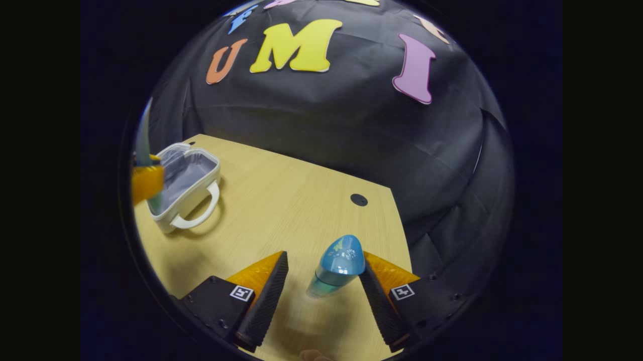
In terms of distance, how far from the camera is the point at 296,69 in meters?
0.392

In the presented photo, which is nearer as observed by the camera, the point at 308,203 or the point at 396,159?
the point at 308,203

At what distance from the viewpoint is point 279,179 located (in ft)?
1.521

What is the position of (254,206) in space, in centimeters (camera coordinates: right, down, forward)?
(-16.3, 6.2, 34.7)

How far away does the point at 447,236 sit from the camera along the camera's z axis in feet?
1.941

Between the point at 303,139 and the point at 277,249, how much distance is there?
0.434 m

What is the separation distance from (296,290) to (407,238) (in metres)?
0.809

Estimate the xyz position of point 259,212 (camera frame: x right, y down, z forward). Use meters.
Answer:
(-0.147, 0.075, 0.338)

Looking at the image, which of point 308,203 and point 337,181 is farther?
point 337,181

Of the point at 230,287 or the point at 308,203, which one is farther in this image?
the point at 308,203

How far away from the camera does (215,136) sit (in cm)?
63.0

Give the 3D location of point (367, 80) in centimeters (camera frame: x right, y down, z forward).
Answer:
(13.8, -36.8, 38.0)

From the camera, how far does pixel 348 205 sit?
44.2cm

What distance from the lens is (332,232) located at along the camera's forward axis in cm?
34.2

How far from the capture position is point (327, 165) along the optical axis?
59.9cm

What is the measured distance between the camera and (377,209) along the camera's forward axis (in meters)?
0.457

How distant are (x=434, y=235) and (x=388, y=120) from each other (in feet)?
2.413

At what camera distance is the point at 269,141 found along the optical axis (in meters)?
0.579

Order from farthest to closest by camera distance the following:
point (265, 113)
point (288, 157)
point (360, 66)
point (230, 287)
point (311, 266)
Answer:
point (288, 157), point (265, 113), point (360, 66), point (311, 266), point (230, 287)

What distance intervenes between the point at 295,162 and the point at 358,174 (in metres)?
0.247

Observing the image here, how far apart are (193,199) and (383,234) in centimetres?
45.6

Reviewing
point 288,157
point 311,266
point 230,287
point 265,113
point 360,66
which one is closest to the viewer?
point 230,287

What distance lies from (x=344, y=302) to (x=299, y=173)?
440 millimetres
